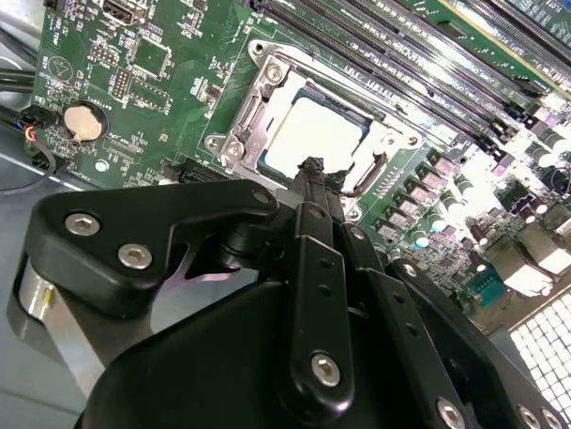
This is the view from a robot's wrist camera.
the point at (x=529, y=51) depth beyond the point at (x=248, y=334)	97 mm.
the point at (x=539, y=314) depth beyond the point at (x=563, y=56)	48 mm.
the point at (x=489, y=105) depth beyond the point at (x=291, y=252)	87 mm.
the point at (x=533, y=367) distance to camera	208 mm.
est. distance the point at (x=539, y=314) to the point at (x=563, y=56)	142 mm.
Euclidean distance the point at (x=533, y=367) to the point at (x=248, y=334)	210 mm.
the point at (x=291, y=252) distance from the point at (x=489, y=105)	149 mm.
